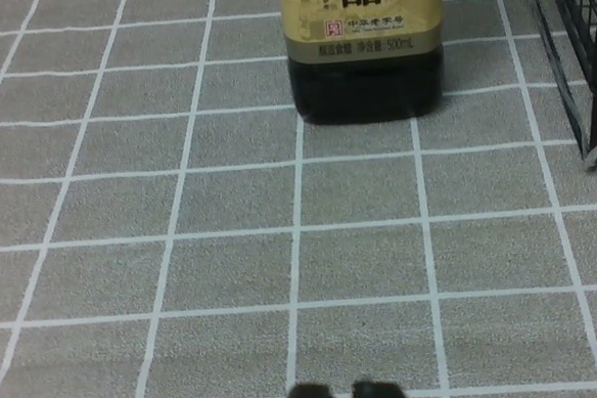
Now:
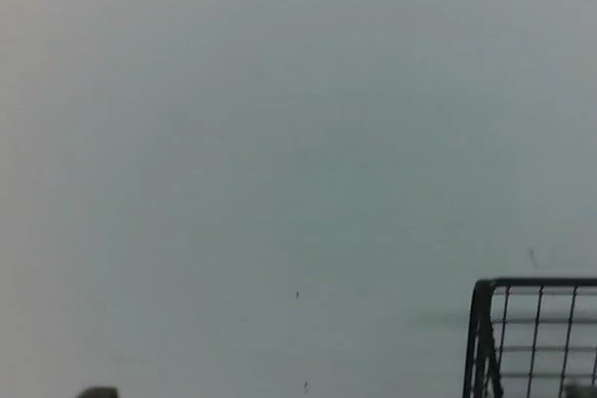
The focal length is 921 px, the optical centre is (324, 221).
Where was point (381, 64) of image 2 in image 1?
out of view
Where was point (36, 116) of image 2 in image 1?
out of view
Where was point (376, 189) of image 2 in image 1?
out of view
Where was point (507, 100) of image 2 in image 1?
out of view
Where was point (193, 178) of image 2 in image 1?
out of view
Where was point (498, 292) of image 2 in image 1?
out of view
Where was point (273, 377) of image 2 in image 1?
out of view
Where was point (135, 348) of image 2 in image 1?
out of view
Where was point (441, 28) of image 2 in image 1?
out of view
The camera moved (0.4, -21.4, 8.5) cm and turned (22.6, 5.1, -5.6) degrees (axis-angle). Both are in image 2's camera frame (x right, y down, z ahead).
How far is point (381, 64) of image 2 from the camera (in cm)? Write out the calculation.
Same point in image 1: out of view, so can't triangulate
Estimated depth ≈ 37.2 cm
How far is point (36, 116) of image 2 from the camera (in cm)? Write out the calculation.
Same point in image 1: out of view, so can't triangulate
Estimated depth ≈ 37.2 cm
